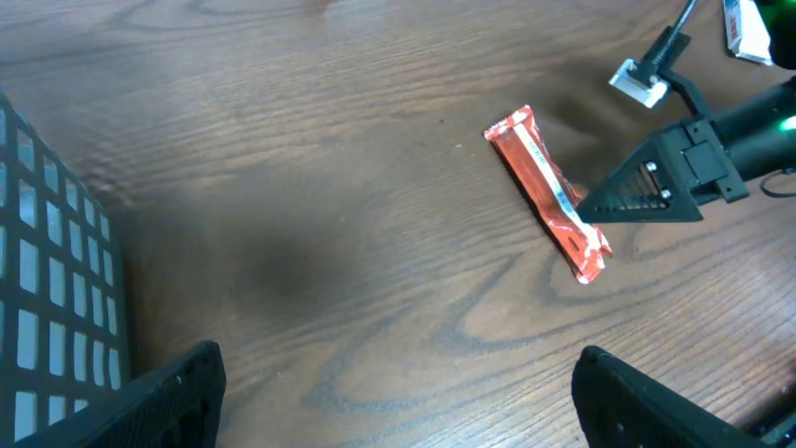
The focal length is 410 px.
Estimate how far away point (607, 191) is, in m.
0.304
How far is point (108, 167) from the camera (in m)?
0.370
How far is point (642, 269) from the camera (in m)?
0.384
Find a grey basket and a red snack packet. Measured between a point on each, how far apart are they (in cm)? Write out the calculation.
Grey basket: pixel (65, 355), depth ≈ 20.2 cm
Red snack packet: pixel (515, 137), depth ≈ 40.4 cm
Gap across the image ≈ 32.3 cm
Depth gap = 40.4 − 20.2 = 20.2 cm
Distance = √(gap across the image² + depth gap²) = √(32.3² + 20.2²) = 38.1 cm
